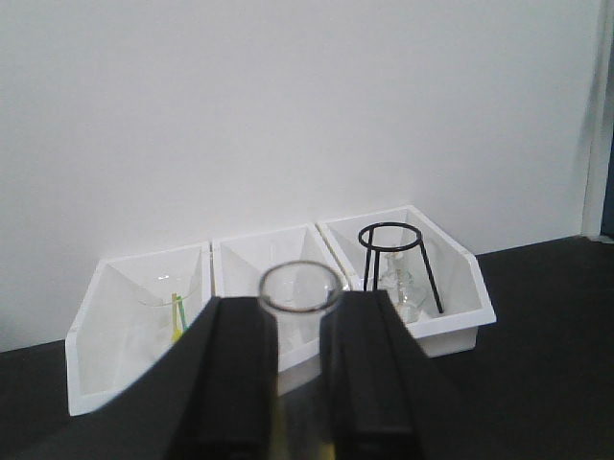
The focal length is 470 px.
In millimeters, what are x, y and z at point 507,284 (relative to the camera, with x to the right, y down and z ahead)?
(325, 111, 718)

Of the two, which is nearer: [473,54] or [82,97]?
[82,97]

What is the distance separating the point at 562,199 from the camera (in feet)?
2.616

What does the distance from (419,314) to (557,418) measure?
0.208 m

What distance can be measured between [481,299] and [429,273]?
0.088 m

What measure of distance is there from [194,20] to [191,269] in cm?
34.2

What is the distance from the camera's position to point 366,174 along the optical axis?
71.5 centimetres

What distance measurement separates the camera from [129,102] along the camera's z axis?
2.004 ft

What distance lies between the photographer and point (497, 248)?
811 millimetres

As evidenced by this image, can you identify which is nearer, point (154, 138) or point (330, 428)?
point (330, 428)

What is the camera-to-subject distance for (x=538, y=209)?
79.6cm

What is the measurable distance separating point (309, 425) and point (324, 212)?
2.074ft

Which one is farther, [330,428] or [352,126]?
[352,126]

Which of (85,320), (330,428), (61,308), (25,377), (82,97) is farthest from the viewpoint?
(61,308)

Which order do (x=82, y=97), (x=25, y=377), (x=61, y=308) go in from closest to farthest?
(x=82, y=97)
(x=25, y=377)
(x=61, y=308)

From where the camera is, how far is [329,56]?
2.093 feet

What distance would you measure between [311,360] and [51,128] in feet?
2.012

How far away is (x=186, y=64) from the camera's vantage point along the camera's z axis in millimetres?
608

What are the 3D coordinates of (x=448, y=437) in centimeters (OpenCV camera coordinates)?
(2.2, 3.2, 6.8)

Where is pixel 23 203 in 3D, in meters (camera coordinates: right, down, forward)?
(-0.363, -0.011, 0.633)

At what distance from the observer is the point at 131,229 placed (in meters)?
0.676

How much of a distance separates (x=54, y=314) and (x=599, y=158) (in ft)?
2.916

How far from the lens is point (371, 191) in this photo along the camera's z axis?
0.727 m
